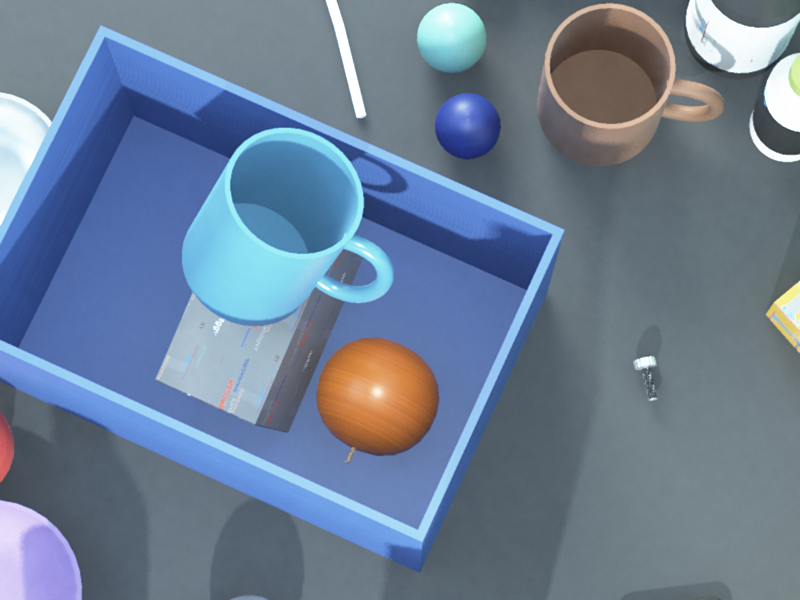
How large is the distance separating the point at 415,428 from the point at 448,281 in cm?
12.2

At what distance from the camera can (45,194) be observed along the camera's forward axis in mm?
1514

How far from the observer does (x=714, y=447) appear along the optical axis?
5.276 feet

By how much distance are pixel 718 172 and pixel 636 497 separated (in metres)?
0.222

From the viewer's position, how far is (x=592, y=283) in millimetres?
1631

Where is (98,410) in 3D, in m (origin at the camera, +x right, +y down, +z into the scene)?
(-0.183, 0.067, 1.522)

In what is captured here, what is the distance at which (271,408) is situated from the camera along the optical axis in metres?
1.546

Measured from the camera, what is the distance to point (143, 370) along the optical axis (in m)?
1.615

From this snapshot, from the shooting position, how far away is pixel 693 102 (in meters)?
1.656

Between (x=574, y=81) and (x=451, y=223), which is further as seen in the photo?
(x=574, y=81)

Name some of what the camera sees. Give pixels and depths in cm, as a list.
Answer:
- mug (288, 214): 152.7 cm
- bolt (647, 375): 160.8 cm

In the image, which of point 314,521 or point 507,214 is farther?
point 314,521

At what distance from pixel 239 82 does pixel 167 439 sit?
10.87 inches

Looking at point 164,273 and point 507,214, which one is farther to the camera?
point 164,273

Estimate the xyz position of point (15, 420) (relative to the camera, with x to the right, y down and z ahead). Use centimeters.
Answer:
(-24.6, 7.7, 161.1)

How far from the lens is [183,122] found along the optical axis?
5.272 feet

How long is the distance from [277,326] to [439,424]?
0.140m

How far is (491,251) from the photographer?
5.148 feet
